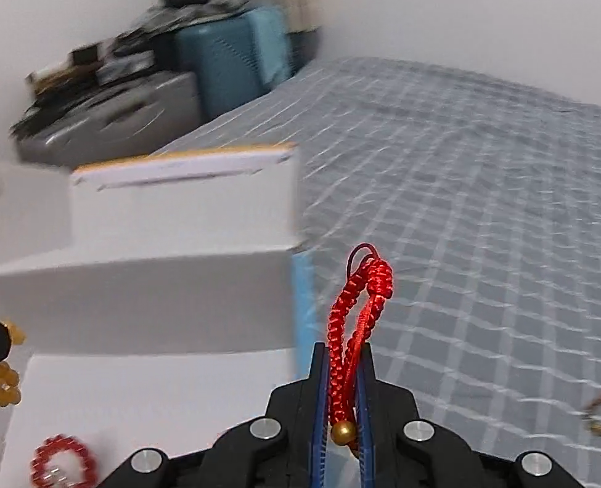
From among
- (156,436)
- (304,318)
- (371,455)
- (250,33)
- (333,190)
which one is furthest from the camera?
(250,33)

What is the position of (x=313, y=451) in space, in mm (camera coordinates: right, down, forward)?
(2, 41, 68)

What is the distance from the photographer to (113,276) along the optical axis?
0.295m

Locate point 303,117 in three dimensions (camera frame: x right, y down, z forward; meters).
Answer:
(0.003, -0.299, 0.869)

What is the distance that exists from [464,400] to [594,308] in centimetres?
23.8

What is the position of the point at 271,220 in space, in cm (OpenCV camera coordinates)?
(-4.0, -3.2, 51.9)

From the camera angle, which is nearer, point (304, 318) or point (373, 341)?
point (304, 318)

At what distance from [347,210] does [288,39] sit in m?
0.827

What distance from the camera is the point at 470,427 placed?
27.0 centimetres

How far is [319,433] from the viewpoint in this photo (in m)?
0.073

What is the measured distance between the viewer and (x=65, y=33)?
74.8cm

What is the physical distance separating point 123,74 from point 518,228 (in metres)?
0.922

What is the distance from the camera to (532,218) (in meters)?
0.536

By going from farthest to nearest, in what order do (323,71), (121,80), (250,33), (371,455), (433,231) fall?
(323,71)
(250,33)
(121,80)
(433,231)
(371,455)

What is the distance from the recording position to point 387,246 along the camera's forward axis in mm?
482

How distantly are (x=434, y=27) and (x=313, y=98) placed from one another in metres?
0.462

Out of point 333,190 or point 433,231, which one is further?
point 333,190

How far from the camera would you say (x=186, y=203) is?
0.513 metres

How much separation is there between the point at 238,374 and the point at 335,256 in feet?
0.647

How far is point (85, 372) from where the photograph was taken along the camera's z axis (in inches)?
13.39

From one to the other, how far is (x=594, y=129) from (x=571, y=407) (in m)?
0.822

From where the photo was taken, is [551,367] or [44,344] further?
[44,344]

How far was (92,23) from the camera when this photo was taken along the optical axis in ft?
2.630
